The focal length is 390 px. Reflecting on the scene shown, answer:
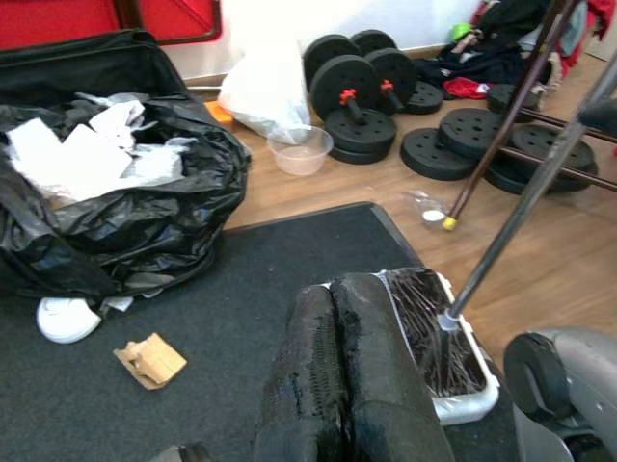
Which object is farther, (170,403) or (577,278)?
(577,278)

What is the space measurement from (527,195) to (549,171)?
4.3cm

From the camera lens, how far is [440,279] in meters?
0.705

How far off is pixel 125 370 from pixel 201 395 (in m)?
0.132

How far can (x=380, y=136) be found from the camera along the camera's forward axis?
1.051 m

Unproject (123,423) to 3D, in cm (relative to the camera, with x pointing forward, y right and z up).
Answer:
(57.0, -27.8, -28.5)

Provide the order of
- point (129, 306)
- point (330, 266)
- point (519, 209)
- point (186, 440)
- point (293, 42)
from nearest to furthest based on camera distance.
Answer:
1. point (519, 209)
2. point (186, 440)
3. point (129, 306)
4. point (330, 266)
5. point (293, 42)

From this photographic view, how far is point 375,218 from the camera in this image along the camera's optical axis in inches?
35.96

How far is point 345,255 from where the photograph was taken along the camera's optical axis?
0.828 m

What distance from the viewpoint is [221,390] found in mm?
610

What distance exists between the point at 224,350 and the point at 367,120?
29.26 inches

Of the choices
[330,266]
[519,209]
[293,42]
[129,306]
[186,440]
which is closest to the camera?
[519,209]

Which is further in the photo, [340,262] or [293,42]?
[293,42]

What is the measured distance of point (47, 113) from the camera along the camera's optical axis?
76.0 centimetres

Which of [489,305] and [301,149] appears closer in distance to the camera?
[489,305]

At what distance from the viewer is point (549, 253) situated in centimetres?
88.9

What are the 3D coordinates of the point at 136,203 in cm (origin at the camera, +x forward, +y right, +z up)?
(63.5, -28.8, 4.3)

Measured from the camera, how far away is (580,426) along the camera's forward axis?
37.0 cm

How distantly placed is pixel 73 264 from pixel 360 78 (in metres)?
0.864

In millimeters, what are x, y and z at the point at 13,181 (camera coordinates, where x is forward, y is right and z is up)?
(605, -466, 75)

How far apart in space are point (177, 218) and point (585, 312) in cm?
81.4

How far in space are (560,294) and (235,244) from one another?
68.8 cm

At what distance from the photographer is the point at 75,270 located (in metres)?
0.599
